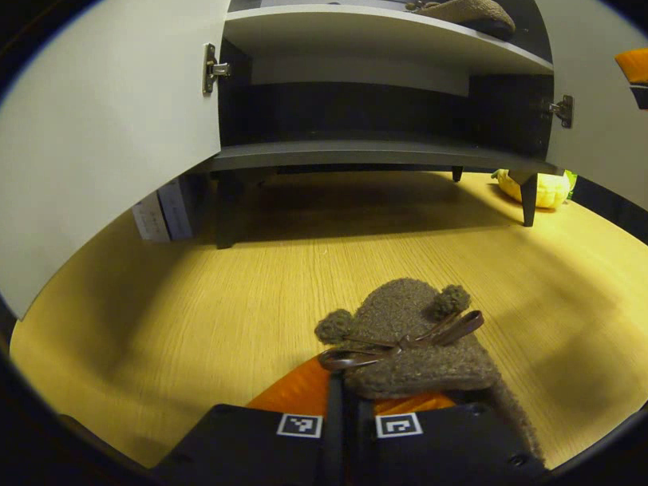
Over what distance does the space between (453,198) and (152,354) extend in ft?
1.688

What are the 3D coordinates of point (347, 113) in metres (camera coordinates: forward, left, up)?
(0.434, -0.040, 0.284)

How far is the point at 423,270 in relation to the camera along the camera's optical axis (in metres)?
0.258

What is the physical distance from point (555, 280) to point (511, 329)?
4.93 inches

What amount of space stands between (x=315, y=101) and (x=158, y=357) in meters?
0.504

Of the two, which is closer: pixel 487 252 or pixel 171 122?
pixel 171 122

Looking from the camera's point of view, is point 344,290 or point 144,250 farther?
point 144,250

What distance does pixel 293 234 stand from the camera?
0.330 metres

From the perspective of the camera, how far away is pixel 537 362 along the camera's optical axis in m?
0.128

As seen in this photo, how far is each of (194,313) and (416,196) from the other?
0.403 meters

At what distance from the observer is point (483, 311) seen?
0.192 m

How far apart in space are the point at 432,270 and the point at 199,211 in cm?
34.1

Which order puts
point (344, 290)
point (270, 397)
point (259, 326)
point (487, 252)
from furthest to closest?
point (487, 252) → point (344, 290) → point (259, 326) → point (270, 397)

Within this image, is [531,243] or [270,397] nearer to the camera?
[270,397]

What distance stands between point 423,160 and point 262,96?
1.211 feet

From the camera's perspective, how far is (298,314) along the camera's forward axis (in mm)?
209

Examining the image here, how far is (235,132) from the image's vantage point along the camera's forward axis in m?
0.372

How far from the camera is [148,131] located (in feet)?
0.366

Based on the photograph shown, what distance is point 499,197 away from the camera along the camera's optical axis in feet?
1.428

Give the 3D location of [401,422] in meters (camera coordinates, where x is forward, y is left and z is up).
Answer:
(0.063, -0.023, -0.070)

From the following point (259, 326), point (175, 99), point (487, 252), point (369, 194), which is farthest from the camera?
point (369, 194)

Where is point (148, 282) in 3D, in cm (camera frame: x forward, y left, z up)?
(23.8, 20.2, -5.2)

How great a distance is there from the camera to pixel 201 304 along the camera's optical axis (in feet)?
0.706
